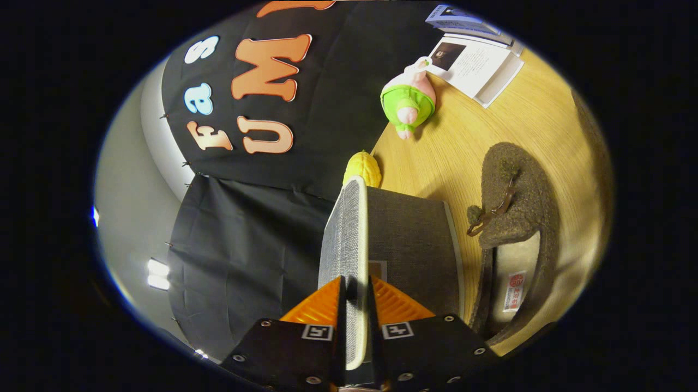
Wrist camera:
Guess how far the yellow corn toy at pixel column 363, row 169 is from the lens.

542 mm

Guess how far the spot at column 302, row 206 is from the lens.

1107 mm

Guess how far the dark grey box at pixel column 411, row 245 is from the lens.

203 mm

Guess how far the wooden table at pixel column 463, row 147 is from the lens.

245 mm

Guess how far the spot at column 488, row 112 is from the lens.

179 mm

